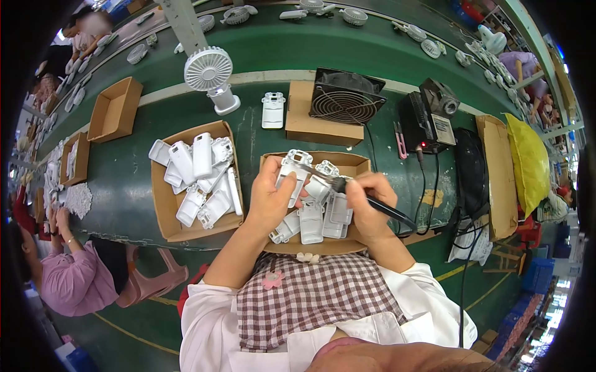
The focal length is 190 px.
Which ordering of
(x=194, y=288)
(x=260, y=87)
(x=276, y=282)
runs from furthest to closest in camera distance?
1. (x=260, y=87)
2. (x=194, y=288)
3. (x=276, y=282)

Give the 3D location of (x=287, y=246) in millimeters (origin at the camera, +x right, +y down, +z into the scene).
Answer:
(-28, 114, 381)

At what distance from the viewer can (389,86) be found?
17.44 inches

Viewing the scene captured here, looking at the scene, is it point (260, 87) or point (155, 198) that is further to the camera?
point (260, 87)

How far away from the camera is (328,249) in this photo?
14.95 inches

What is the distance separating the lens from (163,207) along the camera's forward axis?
0.337 meters

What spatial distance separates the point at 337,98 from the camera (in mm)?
292

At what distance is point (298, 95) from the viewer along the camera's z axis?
37.2 centimetres

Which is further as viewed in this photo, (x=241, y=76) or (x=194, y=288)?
(x=241, y=76)

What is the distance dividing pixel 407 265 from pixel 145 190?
65.8cm

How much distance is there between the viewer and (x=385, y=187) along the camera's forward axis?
253 millimetres

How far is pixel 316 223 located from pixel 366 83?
28.6 centimetres

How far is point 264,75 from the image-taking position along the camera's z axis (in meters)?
0.424

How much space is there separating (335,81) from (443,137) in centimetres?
29.9

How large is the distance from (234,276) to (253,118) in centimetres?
34.4

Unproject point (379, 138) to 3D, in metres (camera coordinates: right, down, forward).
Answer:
(0.194, -0.132, 0.437)

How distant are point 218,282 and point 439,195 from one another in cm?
59.6

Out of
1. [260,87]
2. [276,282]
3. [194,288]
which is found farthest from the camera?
[260,87]

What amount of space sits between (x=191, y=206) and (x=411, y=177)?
54.1cm

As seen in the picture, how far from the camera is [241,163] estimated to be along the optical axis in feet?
1.345

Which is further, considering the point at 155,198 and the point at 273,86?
the point at 273,86

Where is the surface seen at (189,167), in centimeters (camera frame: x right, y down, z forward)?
(-23.1, -5.0, 34.7)

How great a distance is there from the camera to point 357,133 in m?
0.379
